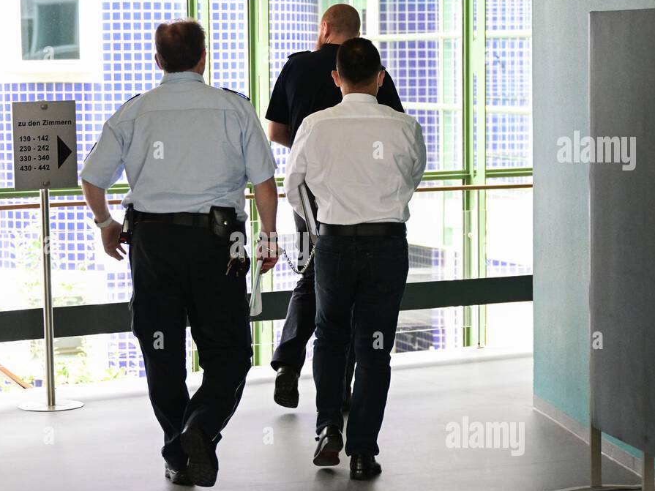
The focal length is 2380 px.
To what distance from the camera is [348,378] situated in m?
9.76

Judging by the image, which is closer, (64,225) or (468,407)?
(468,407)

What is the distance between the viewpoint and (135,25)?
14.6 meters

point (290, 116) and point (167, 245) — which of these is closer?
point (167, 245)

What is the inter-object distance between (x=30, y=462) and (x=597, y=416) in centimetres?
233

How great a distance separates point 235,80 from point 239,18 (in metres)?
0.41

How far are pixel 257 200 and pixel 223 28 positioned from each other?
7.17m

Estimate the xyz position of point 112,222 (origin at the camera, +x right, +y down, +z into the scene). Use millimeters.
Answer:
(-729, -77, 8049)

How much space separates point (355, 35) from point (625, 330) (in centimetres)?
257

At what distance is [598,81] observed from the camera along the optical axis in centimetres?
734

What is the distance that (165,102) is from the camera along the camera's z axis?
7661 mm

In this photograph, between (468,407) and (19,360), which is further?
(19,360)

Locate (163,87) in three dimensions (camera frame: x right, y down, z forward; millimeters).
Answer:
(-534, -515, 7736)

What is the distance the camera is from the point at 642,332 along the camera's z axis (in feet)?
23.0

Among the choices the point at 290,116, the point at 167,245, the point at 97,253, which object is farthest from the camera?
the point at 97,253

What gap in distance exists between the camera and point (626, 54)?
7.00m

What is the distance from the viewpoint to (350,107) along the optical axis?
25.7 feet

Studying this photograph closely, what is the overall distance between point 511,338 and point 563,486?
5.55 meters

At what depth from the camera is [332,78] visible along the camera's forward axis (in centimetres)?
916

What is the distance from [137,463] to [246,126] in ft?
5.28

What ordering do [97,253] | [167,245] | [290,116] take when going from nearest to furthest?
[167,245]
[290,116]
[97,253]

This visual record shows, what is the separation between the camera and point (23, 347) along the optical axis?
12.4 m

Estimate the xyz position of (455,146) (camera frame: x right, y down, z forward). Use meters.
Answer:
(0.86, -0.66, 16.03)
